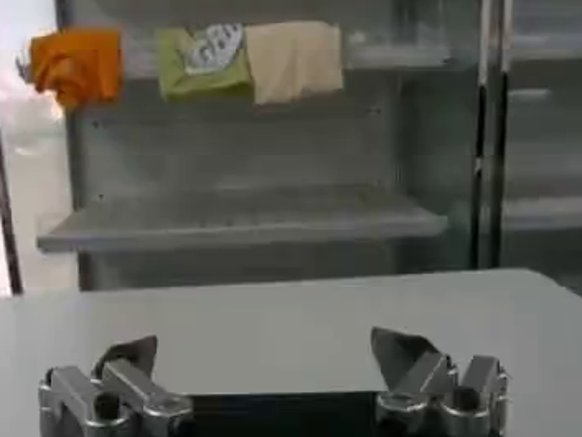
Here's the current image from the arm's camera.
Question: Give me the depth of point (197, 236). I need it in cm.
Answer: roughly 116.2 centimetres

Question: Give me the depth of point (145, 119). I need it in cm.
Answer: roughly 148.9 centimetres

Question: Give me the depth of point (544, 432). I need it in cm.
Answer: roughly 36.6 centimetres

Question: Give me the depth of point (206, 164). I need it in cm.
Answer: roughly 152.8 centimetres

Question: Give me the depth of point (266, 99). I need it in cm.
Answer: roughly 112.6 centimetres

